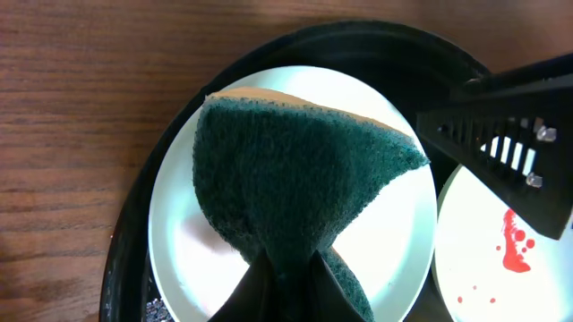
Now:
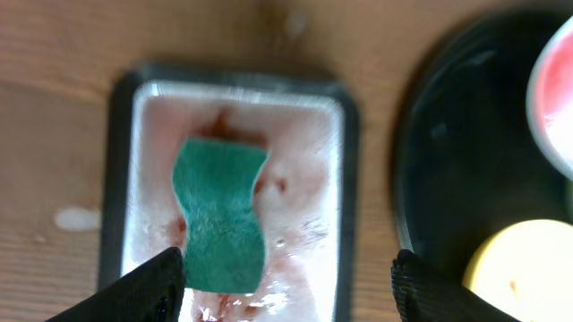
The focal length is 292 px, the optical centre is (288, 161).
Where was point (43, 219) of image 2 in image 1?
out of view
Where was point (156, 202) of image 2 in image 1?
out of view
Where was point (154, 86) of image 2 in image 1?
out of view
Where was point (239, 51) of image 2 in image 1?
out of view
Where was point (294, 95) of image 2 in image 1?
out of view
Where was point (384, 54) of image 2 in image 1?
[79, 147]
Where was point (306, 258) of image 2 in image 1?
out of view
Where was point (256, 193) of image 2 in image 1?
out of view
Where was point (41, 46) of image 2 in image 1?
out of view
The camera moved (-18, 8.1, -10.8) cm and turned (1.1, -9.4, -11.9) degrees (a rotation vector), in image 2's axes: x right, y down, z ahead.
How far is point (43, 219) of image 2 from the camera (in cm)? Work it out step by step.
Match in image 1: out of view, so can't triangulate
Depth by eye ≈ 22.8 cm
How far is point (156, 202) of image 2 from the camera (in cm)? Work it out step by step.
Match in image 1: out of view, so can't triangulate
Depth by eye ≈ 23.5 cm
